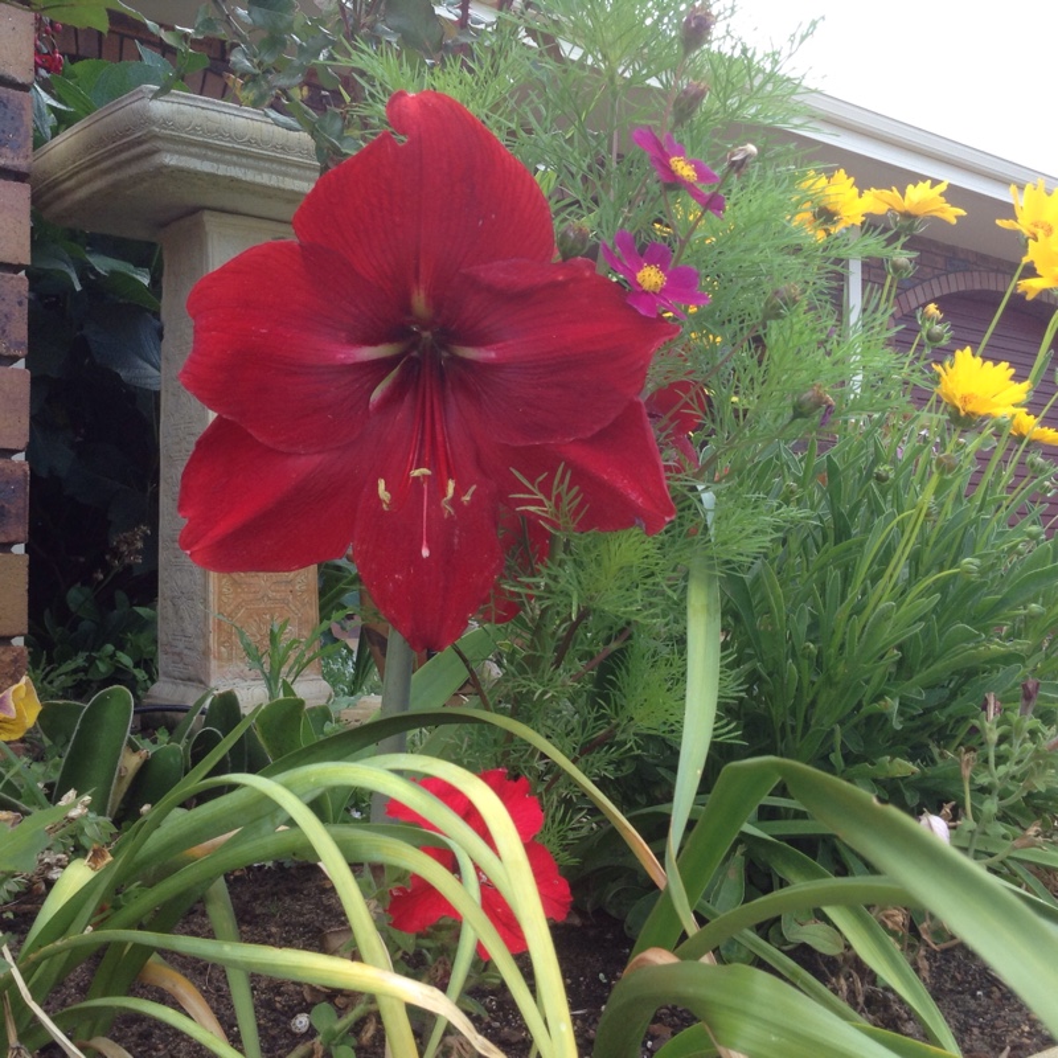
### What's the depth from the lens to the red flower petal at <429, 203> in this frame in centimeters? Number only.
51.0

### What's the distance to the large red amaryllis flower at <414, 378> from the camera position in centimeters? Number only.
55.4

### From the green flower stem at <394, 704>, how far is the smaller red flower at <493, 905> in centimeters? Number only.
8.2

